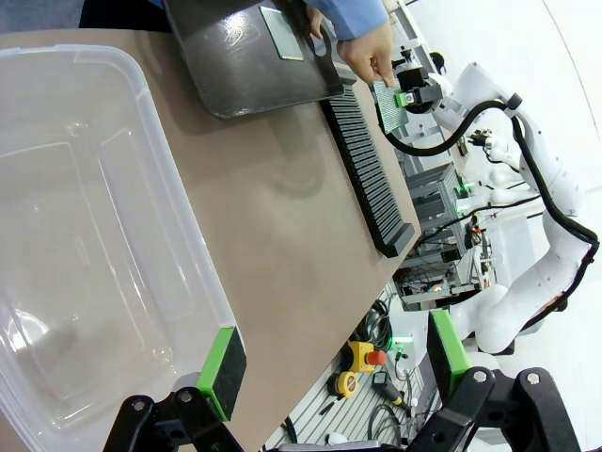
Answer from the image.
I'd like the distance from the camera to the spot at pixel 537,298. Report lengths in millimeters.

About 702 mm.

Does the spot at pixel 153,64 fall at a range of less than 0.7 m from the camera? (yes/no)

Yes.

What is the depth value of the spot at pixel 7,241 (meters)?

About 0.225 m.

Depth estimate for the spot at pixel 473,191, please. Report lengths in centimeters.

About 258.1 cm.

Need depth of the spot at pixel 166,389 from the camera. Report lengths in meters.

About 0.320 m.

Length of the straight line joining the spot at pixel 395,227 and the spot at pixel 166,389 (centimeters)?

About 69.7 cm.

